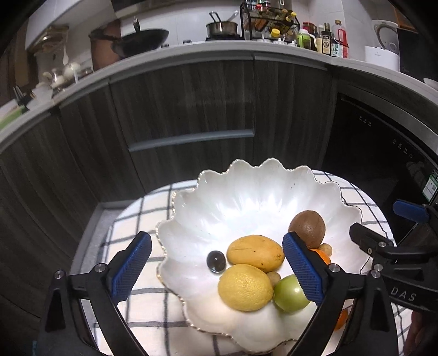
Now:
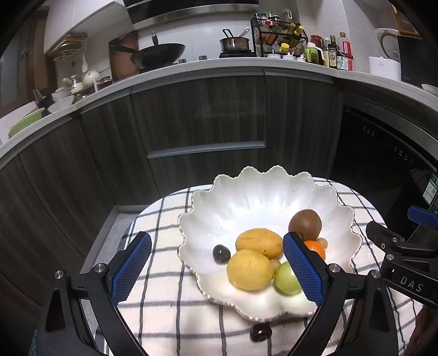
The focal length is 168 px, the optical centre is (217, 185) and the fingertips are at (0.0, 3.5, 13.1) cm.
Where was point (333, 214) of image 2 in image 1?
[337, 214]
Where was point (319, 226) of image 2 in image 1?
[323, 231]
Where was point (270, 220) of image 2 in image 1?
[265, 223]
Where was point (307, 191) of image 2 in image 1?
[306, 187]
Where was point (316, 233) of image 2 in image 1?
[320, 239]
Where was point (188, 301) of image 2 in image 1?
[177, 322]
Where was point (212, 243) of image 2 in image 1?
[200, 253]
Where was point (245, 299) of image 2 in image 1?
[241, 325]
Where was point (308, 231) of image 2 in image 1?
[312, 238]
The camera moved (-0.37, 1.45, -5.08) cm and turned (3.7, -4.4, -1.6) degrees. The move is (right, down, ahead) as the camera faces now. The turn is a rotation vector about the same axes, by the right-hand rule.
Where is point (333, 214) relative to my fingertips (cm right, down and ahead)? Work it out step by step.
Same point in image 1: (337, 214)
Lens distortion: too large to triangulate
Estimated depth ≈ 24.7 cm
Right of the camera ≈ 20.8 cm
Down from the camera ≈ 5.1 cm
From the fingertips = (right, down, depth) − fingertips = (20.8, 5.1, 24.7) − (0.0, 3.5, 13.1) = (20.8, 1.6, 11.6) cm
Between the fingers? no
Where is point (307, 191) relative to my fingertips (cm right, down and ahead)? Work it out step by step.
Same point in image 1: (306, 187)
Lens distortion: large, but it mostly cancels out here
With the camera's turn undone = (306, 187) rotated by (-3.7, 4.4, 1.6) degrees = (323, 201)
Shift in x = 323 − 307 = 16 px
Pixels from centre = 323 − 217 = 106 px
Depth = (focal length × move right − pixels from centre × move ahead) / shift = (168 × (-0.37) − 106 × (-5.08)) / 16 = (-62.16 − (-538.48)) / 16 = 476.32 / 16 = 29.8 cm
Right of the camera ≈ 17.7 cm
Down from the camera ≈ 1.0 cm
From the fingertips = (right, down, depth) − fingertips = (17.7, 1.0, 29.8) − (0.0, 3.5, 13.1) = (17.7, -2.5, 16.7) cm
Between the fingers? no
